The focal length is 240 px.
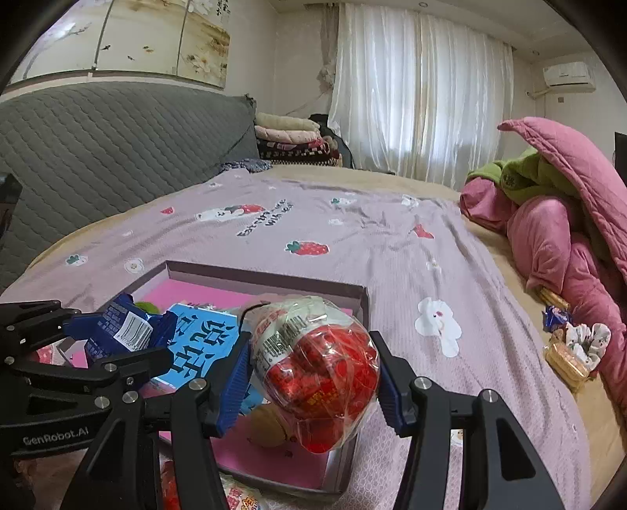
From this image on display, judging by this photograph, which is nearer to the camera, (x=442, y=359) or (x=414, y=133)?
(x=442, y=359)

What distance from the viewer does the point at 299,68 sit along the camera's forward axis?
201.0 cm

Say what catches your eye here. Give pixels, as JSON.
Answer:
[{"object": "quilt", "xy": [556, 219]}]

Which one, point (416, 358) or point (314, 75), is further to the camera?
point (314, 75)

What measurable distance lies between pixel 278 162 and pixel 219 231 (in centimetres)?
153.5

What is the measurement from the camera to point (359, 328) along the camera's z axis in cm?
10.1

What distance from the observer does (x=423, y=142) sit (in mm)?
2120

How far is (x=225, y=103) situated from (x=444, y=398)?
68.55 inches

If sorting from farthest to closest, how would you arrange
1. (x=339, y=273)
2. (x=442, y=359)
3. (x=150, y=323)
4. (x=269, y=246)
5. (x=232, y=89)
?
(x=232, y=89)
(x=269, y=246)
(x=339, y=273)
(x=442, y=359)
(x=150, y=323)

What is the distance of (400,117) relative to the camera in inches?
81.60

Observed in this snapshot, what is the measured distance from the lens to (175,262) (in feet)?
1.081

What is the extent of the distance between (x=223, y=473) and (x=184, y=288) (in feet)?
0.888

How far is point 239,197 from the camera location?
702mm

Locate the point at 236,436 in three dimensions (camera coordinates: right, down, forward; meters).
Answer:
(-0.054, 0.117, 0.139)

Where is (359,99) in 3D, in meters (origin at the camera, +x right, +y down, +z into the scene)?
(0.518, -1.891, 2.056)

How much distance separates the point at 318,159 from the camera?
1.765 meters

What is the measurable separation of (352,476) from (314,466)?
27 millimetres

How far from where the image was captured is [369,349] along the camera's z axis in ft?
0.304
